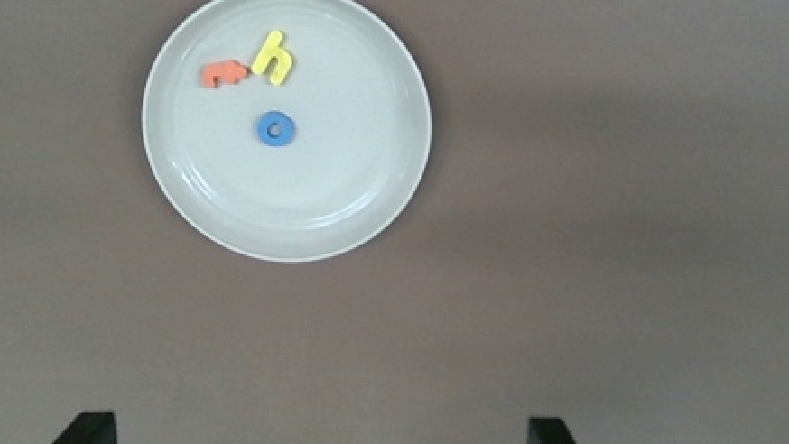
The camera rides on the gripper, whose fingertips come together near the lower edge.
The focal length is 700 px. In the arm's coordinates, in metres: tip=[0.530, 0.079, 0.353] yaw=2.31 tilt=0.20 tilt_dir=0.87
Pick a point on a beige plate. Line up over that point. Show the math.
Beige plate: pixel (334, 194)
Going straight down, the gripper lands at: (340, 109)
Error right in the image ≈ -0.006 m
Error up in the image ≈ -0.065 m
Image right, in the arm's axes = (cos(yaw), sin(yaw)) = (cos(2.31), sin(2.31)) = (-0.674, 0.739)
Image up, in the arm's axes = (-sin(yaw), cos(yaw)) = (-0.739, -0.674)
Move = error right × image right + error up × image up = -0.006 × (-0.674, 0.739) + (-0.065) × (-0.739, -0.674) = (0.052, 0.039) m
Goal = tip + move = (0.530, 0.079) + (0.052, 0.039) = (0.582, 0.118) m
Length of the move = √(0.052² + 0.039²) = 0.065 m
Lined up before the move (within 0.02 m)? 0.065 ≥ 0.02, so no
